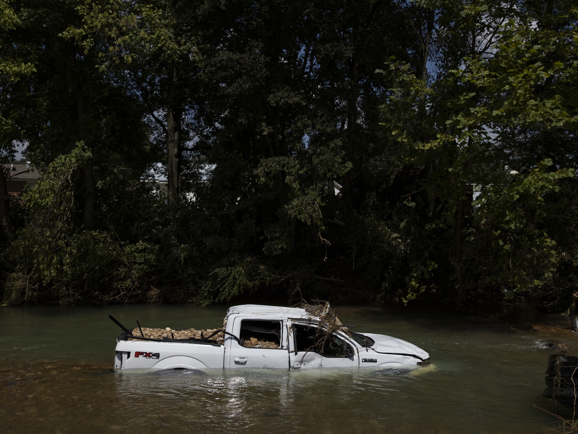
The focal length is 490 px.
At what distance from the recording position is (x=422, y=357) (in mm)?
9165

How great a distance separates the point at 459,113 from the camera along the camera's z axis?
45.7 ft

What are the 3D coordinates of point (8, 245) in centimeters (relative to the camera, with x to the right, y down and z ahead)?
(-1196, 123, 2080)

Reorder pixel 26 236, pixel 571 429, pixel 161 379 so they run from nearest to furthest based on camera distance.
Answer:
pixel 571 429 < pixel 161 379 < pixel 26 236

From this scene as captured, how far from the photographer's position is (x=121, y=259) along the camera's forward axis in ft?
64.5

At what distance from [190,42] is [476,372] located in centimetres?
1579

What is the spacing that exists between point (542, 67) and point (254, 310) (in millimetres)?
9555

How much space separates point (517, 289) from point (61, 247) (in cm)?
1544

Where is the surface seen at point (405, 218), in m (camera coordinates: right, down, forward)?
(4.52, 0.08, 19.02)

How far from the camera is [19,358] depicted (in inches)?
423

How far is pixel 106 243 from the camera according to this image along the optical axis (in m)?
19.5

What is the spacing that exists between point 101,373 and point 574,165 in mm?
15643

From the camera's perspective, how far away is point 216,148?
19771 millimetres

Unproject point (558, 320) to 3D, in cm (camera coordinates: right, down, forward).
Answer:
(844, 325, 1534)

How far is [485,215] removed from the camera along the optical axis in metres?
12.9

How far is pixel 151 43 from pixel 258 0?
14.7 ft

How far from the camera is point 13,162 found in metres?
22.4

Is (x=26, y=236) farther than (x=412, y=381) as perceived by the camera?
Yes

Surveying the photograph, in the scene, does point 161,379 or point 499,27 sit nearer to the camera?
point 161,379

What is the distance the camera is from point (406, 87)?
1510 cm

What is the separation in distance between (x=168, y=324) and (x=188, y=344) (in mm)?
6995

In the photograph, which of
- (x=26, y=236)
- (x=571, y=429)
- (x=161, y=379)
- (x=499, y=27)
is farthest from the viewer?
(x=26, y=236)

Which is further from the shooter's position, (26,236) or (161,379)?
(26,236)
